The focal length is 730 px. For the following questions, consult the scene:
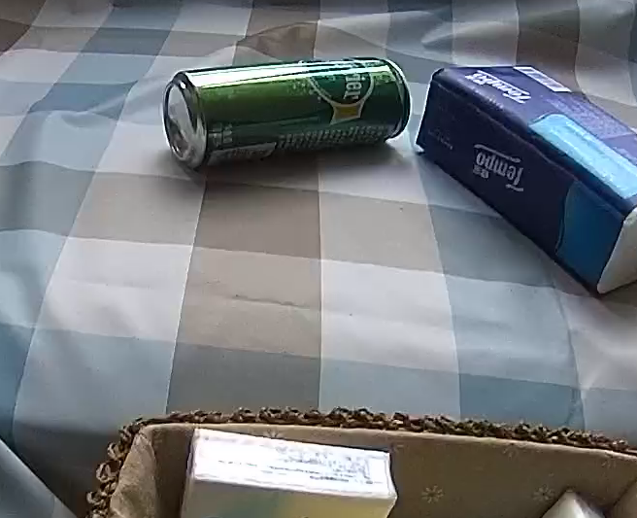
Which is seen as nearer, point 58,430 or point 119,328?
point 58,430

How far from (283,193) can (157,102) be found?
0.129 metres

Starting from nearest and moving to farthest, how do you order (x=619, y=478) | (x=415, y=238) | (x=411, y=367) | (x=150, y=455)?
(x=150, y=455)
(x=619, y=478)
(x=411, y=367)
(x=415, y=238)

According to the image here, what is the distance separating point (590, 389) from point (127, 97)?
0.335 m

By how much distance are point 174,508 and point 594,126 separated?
0.318 metres

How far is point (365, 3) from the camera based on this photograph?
2.163 ft

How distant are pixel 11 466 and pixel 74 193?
16.3 centimetres

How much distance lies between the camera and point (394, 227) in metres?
0.389

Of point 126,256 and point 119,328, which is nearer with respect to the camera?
point 119,328

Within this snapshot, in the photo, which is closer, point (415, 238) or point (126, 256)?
point (126, 256)

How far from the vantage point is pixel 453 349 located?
32.5cm

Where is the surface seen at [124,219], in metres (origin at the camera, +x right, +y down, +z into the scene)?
(-0.098, -0.022, 0.362)

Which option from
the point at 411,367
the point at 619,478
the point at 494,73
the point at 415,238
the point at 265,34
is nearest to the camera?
the point at 619,478

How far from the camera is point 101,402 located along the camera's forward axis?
0.924 feet

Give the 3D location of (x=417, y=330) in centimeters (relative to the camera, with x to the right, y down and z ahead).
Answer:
(4.5, 3.2, 33.0)

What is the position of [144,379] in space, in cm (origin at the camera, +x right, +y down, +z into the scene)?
(-7.2, 4.9, 29.1)

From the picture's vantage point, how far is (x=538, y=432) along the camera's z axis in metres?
0.280

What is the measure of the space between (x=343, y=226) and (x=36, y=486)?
7.98 inches

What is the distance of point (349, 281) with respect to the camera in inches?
13.68

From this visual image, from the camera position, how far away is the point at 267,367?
0.302m

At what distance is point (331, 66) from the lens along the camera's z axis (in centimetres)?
42.4

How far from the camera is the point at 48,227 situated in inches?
13.70

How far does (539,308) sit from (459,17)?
39.6cm
